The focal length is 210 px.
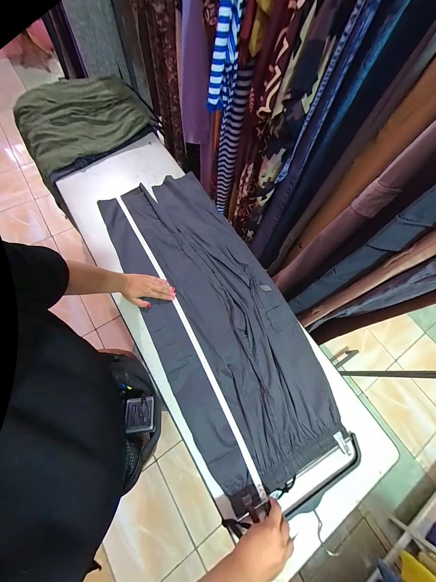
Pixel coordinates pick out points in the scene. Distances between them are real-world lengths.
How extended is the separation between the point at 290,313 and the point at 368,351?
105.9 cm

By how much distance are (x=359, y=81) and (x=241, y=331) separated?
0.57 metres

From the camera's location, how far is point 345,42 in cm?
35.8

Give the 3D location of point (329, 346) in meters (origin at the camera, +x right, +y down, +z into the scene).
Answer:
(0.713, 0.357, 1.361)

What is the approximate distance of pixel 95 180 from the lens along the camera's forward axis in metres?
0.80

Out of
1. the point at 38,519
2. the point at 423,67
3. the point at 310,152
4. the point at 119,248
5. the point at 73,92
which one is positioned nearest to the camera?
the point at 38,519

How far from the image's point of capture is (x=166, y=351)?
59.4cm

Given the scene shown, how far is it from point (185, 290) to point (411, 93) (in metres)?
0.61

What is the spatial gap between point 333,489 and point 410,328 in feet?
4.68

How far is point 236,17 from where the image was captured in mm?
469

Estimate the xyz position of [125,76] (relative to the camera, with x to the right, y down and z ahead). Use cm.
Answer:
(-44.1, -102.6, 101.6)

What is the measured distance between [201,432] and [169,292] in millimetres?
386

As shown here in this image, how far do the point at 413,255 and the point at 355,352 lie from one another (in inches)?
44.00

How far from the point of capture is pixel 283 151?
0.54 metres

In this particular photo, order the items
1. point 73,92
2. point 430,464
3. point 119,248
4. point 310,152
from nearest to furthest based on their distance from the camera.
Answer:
point 310,152 → point 119,248 → point 73,92 → point 430,464

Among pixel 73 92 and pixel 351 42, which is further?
pixel 73 92

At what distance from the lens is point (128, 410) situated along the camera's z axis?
1.179 ft

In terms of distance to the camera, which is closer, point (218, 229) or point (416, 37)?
point (416, 37)

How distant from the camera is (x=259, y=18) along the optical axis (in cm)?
42.9

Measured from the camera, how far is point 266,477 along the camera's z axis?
50.3 cm

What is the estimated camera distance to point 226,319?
0.63 meters

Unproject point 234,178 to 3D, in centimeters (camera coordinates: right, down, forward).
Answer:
(6.7, -44.0, 83.5)

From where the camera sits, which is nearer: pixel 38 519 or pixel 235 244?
pixel 38 519
